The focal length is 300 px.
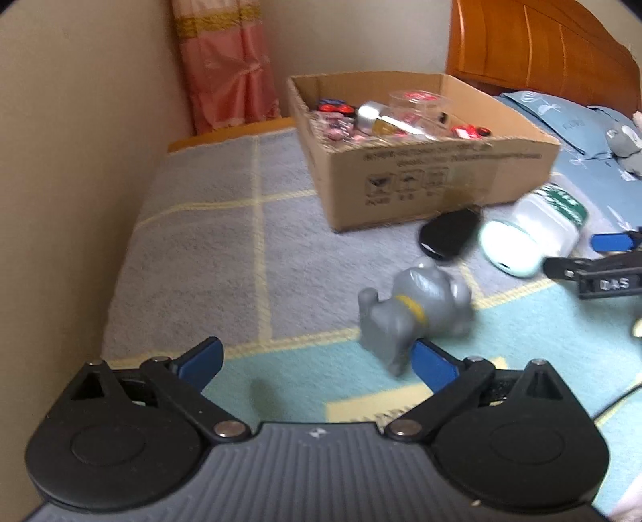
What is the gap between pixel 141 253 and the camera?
0.233m

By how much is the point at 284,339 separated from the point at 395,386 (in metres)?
0.075

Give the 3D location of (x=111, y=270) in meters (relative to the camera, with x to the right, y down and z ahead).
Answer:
(-0.255, 0.001, 0.306)

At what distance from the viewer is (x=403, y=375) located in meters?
0.168

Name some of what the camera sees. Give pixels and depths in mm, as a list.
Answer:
- bed blanket (200, 249): 237 mm
- grey toy (415, 311): 155 mm

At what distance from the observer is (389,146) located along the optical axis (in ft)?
0.619

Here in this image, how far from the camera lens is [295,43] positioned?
0.838 metres

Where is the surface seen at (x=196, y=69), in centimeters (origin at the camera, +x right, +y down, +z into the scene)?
(-31.3, -51.6, 59.8)

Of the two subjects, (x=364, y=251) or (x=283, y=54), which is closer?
(x=364, y=251)

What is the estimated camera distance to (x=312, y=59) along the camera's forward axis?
89.6 centimetres

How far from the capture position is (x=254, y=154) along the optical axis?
13.19 inches

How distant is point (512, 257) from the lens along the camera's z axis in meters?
0.199

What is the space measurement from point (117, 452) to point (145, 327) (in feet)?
0.550

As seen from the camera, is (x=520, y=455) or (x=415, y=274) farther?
(x=415, y=274)

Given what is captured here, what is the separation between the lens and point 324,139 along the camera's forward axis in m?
0.196

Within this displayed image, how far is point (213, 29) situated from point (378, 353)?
76.3 centimetres

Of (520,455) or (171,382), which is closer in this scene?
(520,455)

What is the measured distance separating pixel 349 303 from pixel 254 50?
2.417ft
